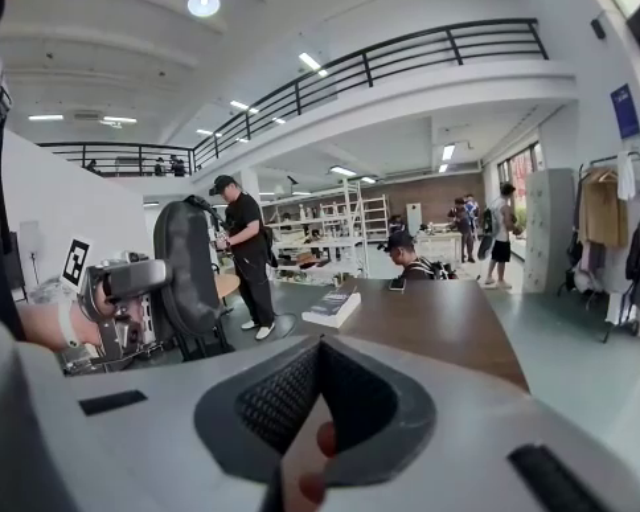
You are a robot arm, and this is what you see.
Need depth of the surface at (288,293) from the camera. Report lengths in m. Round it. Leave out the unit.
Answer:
3.57
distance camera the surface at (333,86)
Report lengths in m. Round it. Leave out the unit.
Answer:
2.59
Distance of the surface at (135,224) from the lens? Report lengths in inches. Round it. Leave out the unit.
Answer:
107
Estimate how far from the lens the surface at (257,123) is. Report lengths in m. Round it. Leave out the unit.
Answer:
3.59
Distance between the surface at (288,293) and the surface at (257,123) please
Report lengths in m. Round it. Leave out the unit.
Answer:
3.53
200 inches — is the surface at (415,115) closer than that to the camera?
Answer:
Yes.
